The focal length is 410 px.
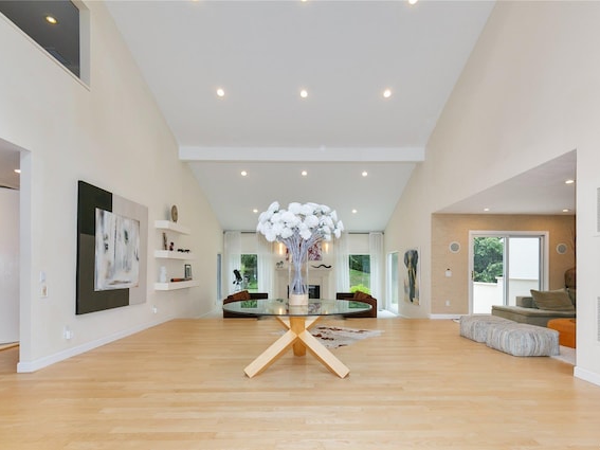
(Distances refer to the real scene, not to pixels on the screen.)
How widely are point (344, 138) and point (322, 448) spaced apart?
6.75 meters

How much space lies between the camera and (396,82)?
692cm

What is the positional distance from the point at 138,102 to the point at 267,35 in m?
2.34

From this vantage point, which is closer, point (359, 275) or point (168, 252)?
point (168, 252)

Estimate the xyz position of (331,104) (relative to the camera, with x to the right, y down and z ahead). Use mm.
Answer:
(579, -2195, 7412)

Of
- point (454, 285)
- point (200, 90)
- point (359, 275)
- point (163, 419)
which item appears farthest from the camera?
point (359, 275)

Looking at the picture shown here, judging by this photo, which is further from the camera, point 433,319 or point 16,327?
point 433,319

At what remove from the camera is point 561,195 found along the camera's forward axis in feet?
21.1

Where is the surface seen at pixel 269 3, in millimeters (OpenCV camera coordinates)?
(-420, -3032, 5587)

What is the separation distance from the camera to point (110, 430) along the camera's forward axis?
2517 mm

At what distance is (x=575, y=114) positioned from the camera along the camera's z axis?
3.91 meters

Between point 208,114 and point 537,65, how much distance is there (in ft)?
17.6

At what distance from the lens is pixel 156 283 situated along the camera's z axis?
278 inches

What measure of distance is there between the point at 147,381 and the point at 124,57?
4.80m

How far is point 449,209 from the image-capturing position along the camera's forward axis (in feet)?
26.0

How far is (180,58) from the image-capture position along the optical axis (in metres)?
6.47

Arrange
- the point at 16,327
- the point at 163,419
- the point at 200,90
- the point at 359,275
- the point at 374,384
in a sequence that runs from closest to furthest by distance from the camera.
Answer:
the point at 163,419 → the point at 374,384 → the point at 16,327 → the point at 200,90 → the point at 359,275

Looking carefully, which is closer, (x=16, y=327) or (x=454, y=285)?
(x=16, y=327)

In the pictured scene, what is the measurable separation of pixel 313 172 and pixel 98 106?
5.06 m

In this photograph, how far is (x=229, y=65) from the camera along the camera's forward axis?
21.6 feet

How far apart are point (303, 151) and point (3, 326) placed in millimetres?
5847

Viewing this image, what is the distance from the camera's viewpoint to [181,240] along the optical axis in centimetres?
863

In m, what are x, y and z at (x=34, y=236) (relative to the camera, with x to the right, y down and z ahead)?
(-2.58, 0.11, 3.96)
